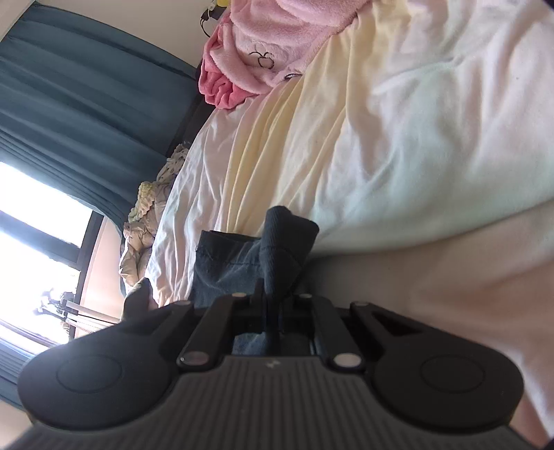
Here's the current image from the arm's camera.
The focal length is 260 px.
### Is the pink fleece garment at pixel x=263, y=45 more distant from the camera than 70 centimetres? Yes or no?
No

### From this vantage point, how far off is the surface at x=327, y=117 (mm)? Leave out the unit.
238

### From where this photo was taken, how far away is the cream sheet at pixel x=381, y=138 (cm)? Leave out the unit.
17.0

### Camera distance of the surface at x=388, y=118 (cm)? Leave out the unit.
16.8

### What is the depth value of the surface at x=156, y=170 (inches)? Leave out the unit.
59.7

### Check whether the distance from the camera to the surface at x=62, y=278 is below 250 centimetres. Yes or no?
Yes

